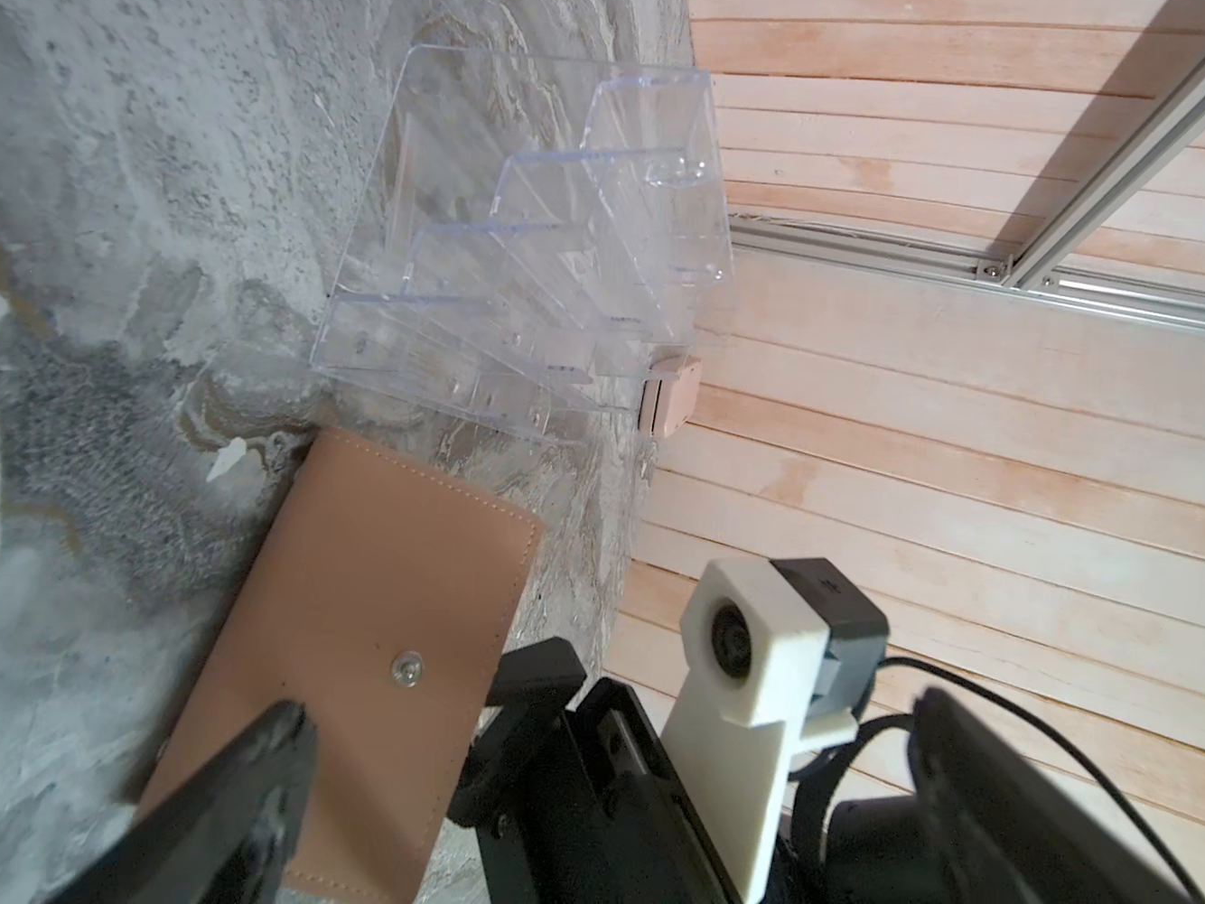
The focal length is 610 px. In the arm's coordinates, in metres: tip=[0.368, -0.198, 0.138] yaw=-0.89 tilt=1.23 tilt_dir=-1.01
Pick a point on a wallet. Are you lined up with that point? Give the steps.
Wallet: pixel (392, 559)
Where the gripper would land if lowered straight down: (72, 519)
Error right in the picture: about 0.041 m
Error up in the picture: about -0.043 m
Picture right, in the arm's axes = (cos(yaw), sin(yaw)) = (cos(-0.89), sin(-0.89)) = (0.629, -0.777)
Picture up, in the arm's axes = (-sin(yaw), cos(yaw)) = (0.777, 0.629)
Move = error right * picture right + error up * picture up = 0.041 * (0.629, -0.777) + (-0.043) * (0.777, 0.629) = (-0.008, -0.059) m
New position = tip + move = (0.368, -0.198) + (-0.008, -0.059) = (0.360, -0.257) m
Distance to move = sqrt((-0.008)^2 + (-0.059)^2) = 0.060 m
Lined up (within 0.02 m)? 0.060 >= 0.02, so no
